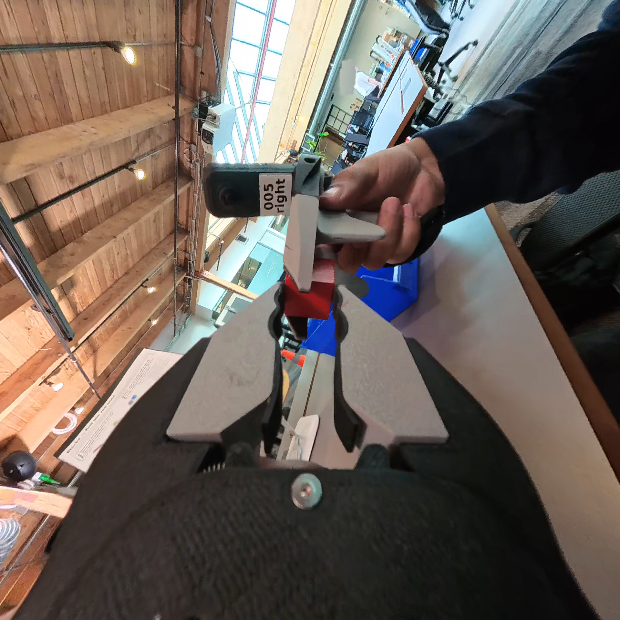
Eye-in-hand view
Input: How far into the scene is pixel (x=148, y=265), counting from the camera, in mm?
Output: 4866
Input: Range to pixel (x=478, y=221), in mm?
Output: 358
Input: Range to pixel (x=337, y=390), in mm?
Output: 75
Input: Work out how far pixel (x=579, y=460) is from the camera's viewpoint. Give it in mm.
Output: 158
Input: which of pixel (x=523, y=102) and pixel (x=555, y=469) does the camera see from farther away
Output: pixel (x=523, y=102)
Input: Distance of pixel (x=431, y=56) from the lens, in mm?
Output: 3270
